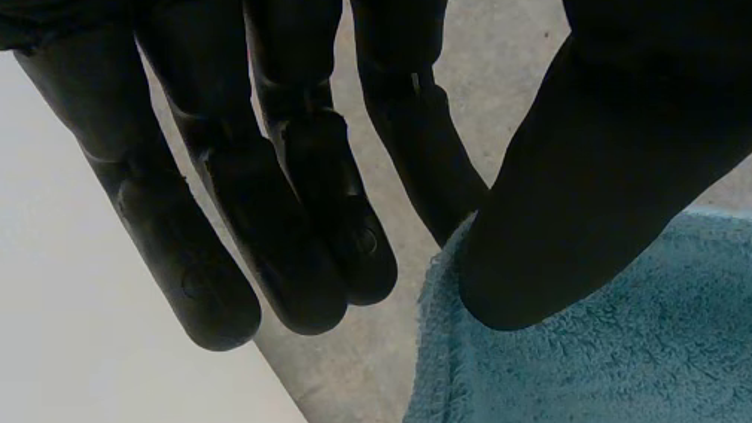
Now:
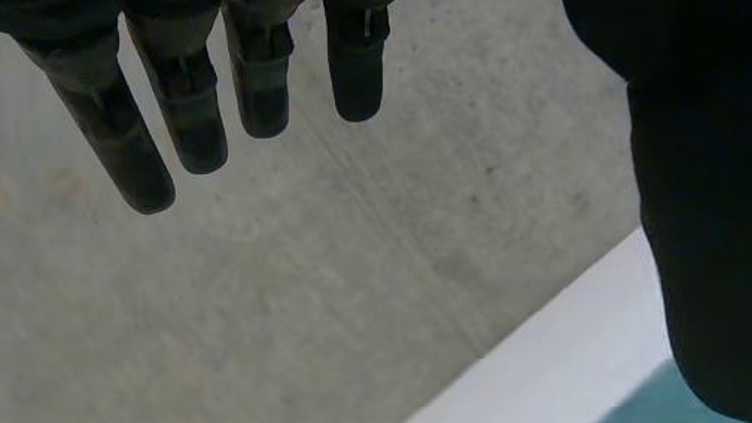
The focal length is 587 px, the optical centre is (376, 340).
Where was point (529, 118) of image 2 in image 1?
out of view
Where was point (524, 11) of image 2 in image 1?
out of view
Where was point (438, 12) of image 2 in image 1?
out of view
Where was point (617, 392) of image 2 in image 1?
out of view
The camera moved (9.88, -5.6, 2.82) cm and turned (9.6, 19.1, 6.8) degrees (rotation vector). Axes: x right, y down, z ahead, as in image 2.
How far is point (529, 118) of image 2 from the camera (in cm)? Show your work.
Same point in image 1: out of view, so can't triangulate
Depth by eye ≈ 69.3 cm
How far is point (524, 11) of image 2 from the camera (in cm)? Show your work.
Same point in image 1: out of view, so can't triangulate
Depth by eye ≈ 68.9 cm
